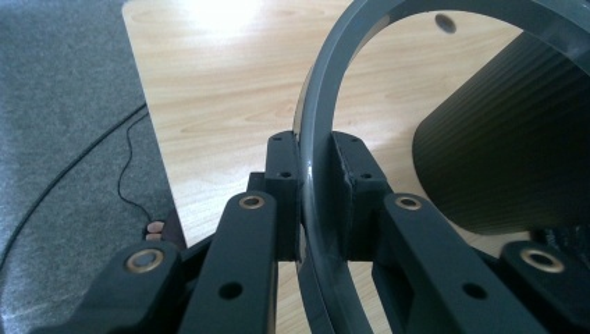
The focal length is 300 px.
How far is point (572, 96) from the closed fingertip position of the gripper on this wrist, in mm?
261

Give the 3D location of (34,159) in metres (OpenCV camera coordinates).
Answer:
(-0.743, -0.022, 0.853)

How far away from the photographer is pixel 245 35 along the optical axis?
16.52 inches

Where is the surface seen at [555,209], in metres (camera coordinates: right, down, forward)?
(0.257, 0.042, 0.295)

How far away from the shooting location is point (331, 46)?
0.368 feet

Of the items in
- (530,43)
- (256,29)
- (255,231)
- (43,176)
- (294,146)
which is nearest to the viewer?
(255,231)

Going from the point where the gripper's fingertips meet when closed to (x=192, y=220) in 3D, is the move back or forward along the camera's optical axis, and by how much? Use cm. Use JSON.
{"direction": "forward", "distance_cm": 19.5}

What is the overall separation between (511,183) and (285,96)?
275 millimetres

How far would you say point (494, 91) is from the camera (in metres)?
0.310

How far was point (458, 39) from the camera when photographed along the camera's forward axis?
0.569 metres

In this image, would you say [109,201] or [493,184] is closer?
[493,184]

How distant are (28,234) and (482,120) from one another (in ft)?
3.400

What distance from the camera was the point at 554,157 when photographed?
26.8cm

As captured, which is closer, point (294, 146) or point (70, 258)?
point (294, 146)

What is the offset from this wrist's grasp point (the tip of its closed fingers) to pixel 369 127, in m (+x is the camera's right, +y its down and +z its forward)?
(0.094, -0.057, 0.308)

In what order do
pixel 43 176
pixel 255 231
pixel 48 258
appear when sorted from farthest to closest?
1. pixel 43 176
2. pixel 48 258
3. pixel 255 231

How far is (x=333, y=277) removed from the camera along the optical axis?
8.4 cm

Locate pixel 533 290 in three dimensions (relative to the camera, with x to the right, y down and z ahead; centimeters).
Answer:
(4.4, 2.3, 5.5)

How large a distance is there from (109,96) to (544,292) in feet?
3.810

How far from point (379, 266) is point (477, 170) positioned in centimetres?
31.5

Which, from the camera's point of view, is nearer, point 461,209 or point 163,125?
point 163,125

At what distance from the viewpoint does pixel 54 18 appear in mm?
1029

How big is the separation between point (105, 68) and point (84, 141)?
27.5 cm

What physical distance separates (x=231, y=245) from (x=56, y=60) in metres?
1.246

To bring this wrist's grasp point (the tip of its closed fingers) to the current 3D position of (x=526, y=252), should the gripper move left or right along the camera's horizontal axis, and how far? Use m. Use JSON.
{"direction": "right", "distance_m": 0.038}

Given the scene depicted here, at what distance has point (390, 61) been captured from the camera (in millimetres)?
486

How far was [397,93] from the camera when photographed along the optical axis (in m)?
0.462
